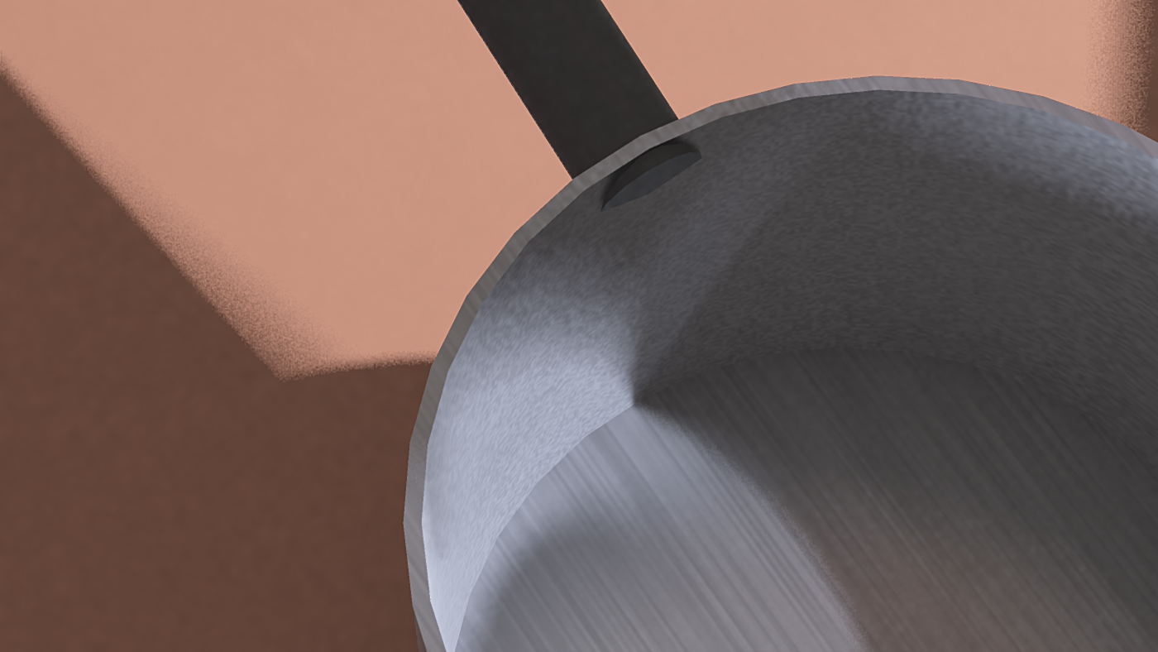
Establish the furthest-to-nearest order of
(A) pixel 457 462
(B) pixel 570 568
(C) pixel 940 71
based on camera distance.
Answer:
(C) pixel 940 71, (B) pixel 570 568, (A) pixel 457 462

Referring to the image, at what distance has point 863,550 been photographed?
0.64 metres

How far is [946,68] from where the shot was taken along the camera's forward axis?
69.5 centimetres

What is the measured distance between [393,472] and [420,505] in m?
0.11

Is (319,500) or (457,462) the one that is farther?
(319,500)

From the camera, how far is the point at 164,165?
680 millimetres

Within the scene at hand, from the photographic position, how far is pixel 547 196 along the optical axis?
67.8 cm

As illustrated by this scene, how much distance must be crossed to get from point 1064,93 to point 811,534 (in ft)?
0.39

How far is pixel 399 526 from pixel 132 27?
0.430 feet

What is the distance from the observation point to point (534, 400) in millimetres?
613

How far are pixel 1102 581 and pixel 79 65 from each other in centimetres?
23.9

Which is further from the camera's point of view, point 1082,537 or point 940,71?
point 940,71

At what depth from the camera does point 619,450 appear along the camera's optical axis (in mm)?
646

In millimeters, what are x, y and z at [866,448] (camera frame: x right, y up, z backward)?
(57, -24, -647)

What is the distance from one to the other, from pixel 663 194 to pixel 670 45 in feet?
0.38

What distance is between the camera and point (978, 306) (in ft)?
2.09

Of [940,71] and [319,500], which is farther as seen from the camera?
[940,71]

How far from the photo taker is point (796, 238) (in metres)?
0.62

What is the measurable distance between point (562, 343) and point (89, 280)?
0.12 metres

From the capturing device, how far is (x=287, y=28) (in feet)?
2.29

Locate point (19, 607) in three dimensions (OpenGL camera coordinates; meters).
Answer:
(-0.108, -0.054, -0.632)

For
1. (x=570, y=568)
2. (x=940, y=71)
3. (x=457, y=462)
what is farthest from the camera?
(x=940, y=71)

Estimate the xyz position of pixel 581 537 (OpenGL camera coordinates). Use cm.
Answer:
(0.0, -4.1, -63.6)
